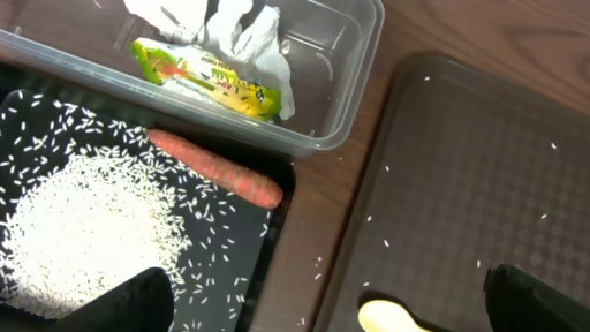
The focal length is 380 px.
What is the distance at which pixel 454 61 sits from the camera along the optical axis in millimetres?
383

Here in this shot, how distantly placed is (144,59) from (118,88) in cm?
3.5

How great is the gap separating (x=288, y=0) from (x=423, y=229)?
0.795 ft

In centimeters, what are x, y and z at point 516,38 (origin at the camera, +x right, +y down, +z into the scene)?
(25.1, -14.4, 39.8)

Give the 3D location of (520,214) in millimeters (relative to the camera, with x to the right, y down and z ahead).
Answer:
(228, 50, 361)

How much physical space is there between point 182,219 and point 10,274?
135 millimetres

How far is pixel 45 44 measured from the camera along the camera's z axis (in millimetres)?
352

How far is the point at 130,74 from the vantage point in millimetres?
351

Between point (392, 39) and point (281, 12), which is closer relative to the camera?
point (281, 12)

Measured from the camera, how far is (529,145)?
375 mm

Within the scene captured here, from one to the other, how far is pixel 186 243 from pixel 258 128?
0.136 metres

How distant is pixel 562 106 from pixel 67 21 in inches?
20.09

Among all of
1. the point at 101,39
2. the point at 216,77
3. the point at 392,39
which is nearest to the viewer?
the point at 216,77

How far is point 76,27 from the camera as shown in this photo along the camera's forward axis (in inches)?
14.02

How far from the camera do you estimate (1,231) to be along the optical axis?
322 mm

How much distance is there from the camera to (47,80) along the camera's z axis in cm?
33.1

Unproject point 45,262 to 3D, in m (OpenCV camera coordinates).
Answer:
(-0.201, 0.078, 0.321)

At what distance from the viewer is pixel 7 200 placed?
12.84 inches

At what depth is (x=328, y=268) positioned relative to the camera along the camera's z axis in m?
0.341

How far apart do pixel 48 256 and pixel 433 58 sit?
1.305 ft

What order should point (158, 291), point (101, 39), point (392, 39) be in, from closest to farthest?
point (158, 291) < point (101, 39) < point (392, 39)

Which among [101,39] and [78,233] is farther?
[101,39]
